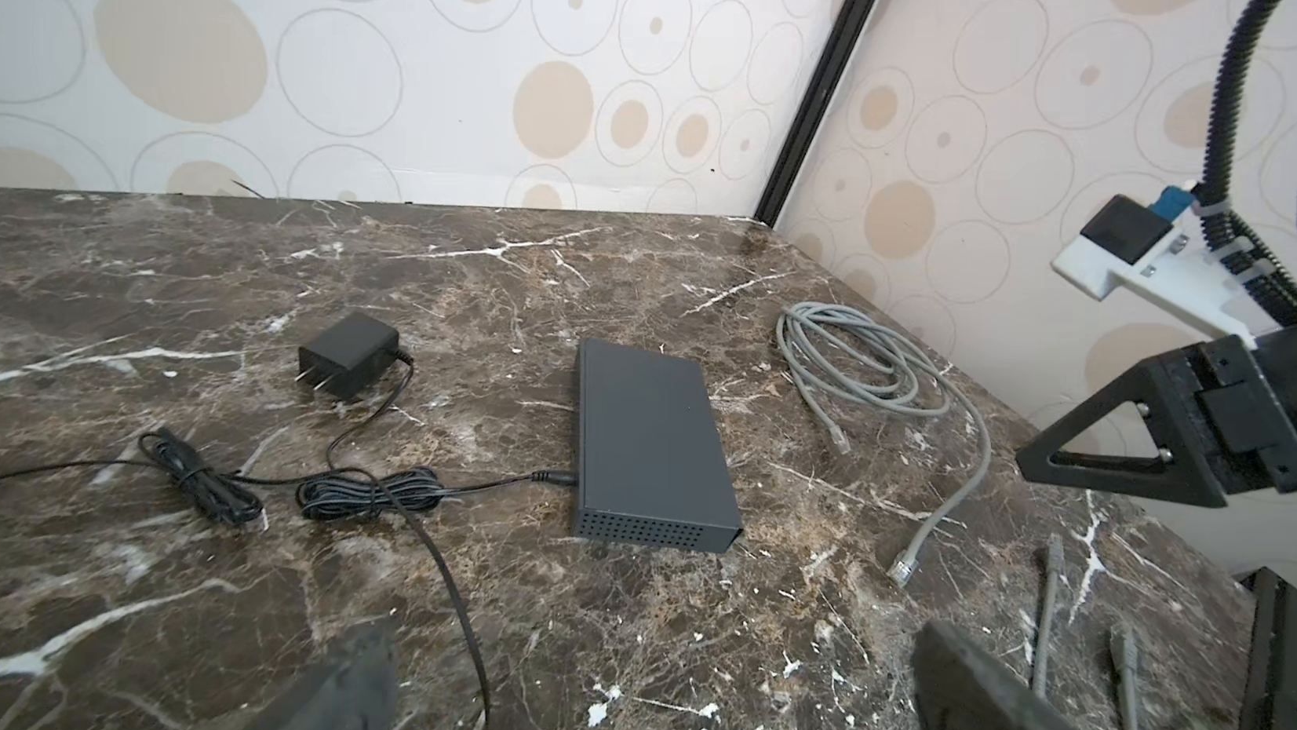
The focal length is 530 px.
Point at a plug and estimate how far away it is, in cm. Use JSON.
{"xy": [347, 359], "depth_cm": 32.2}
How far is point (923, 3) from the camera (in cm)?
71.7
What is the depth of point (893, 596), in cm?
35.1
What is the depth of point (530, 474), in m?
0.313
